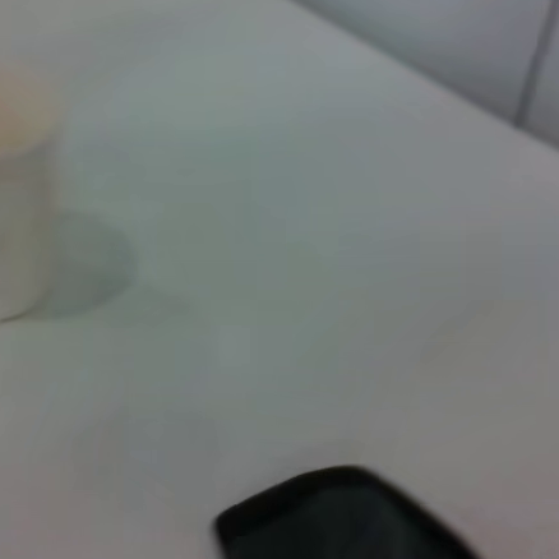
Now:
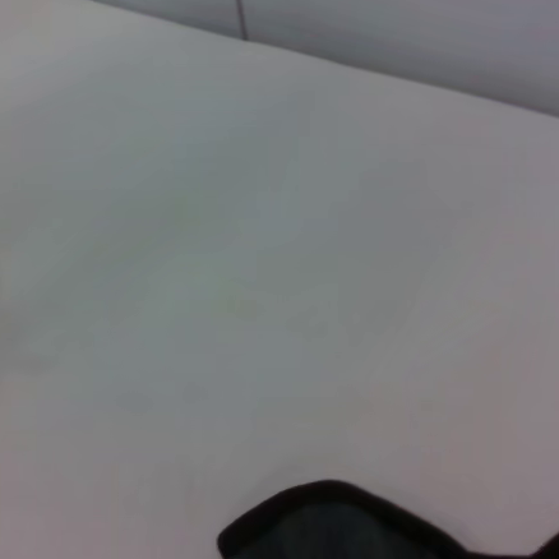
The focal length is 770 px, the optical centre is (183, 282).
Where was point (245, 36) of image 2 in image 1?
[519, 122]
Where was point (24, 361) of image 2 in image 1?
[229, 482]
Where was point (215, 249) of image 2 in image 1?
[490, 404]
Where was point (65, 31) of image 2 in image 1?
[299, 49]
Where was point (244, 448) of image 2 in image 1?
out of view
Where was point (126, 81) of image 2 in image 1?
[372, 134]
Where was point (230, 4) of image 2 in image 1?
[516, 82]
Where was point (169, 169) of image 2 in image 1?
[425, 267]
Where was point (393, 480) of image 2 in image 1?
out of view
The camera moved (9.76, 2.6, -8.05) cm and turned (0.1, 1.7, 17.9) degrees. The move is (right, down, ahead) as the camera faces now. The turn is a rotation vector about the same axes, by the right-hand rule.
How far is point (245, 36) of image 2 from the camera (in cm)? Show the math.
In image 1: (519, 122)
Lens distortion: small
Without the rotation = (519, 122) rotated by (-0.1, -1.7, -17.9) degrees = (428, 34)
Disparity in x = 428 − 245 = 183 px
Pixels from centre = 428 − 183 = 245 px
Depth = (focal length × move right − pixels from centre × move ahead) ÷ disparity = (770 × 9.76 − 245 × (-8.05)) ÷ 183 = (7515.2 − (-1972.25)) ÷ 183 = 9487.45 ÷ 183 = 51.8 cm
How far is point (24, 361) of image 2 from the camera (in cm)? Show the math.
In image 1: (229, 482)
Lens distortion: small
Without the rotation = (229, 482) rotated by (-0.1, -1.7, -17.9) degrees = (266, 463)
Disparity in x = 266 − 24 = 242 px
Pixels from centre = 266 − 183 = 83 px
Depth = (focal length × move right − pixels from centre × move ahead) ÷ disparity = (770 × 9.76 − 83 × (-8.05)) ÷ 242 = (7515.2 − (-668.15)) ÷ 242 = 8183.35 ÷ 242 = 33.8 cm
